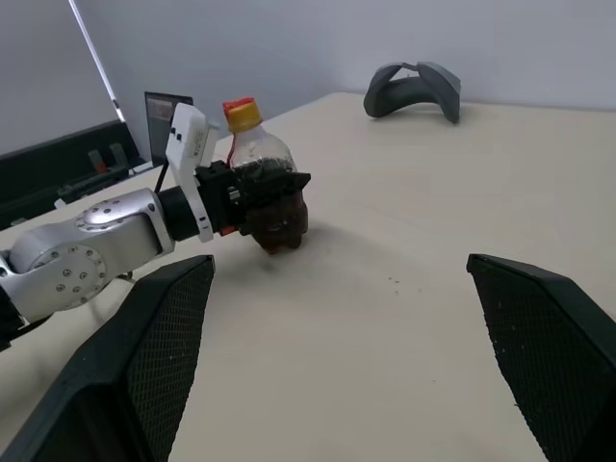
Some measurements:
Tell me the distance from the viewpoint to the bottle. -> 34.5 centimetres
Would you mind estimating how wide the cap is? -> 2.9 centimetres
distance from the cap at (243, 115) to the bottle at (260, 154)? -> 3.7 centimetres
